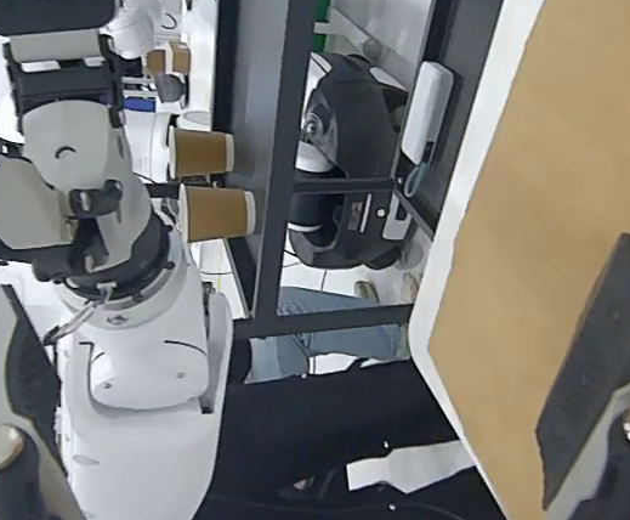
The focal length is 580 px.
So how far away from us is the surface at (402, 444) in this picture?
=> ~93.0 centimeters
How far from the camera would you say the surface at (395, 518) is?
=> ~89.9 centimeters
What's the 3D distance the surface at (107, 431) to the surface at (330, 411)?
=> ~53.6 centimeters
